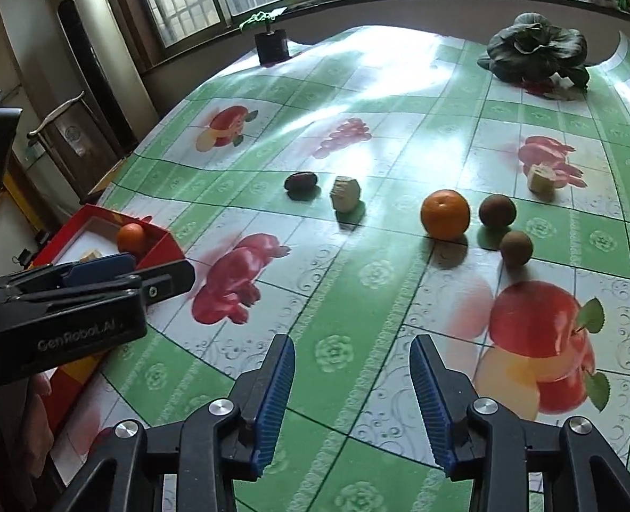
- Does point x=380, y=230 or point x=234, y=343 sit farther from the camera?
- Point x=380, y=230
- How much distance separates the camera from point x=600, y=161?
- 210 mm
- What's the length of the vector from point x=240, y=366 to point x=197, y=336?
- 45 mm
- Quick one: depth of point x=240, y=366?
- 186 mm
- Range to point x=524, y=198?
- 209 mm
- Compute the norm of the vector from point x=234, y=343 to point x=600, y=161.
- 348 mm
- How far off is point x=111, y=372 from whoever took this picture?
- 211 mm
